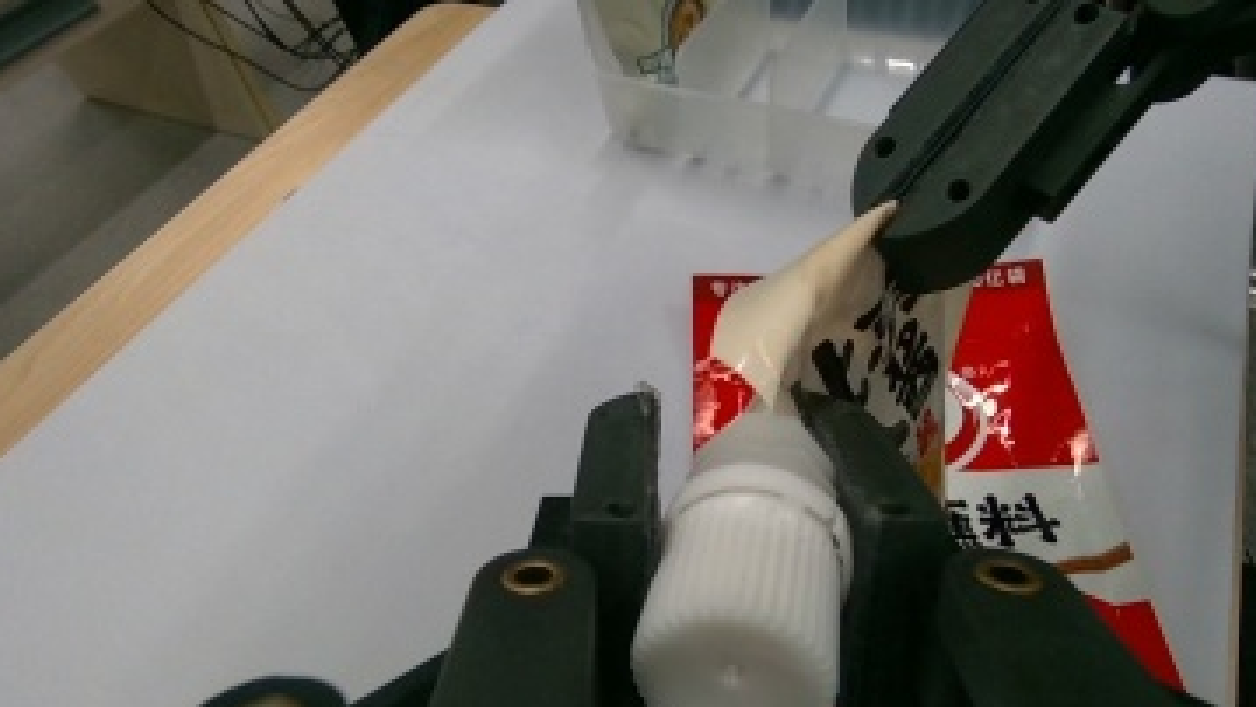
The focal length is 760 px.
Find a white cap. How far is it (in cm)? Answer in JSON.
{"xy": [739, 621], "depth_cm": 6.9}
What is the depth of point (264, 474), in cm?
33.3
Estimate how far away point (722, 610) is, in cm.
6.9
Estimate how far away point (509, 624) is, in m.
0.066
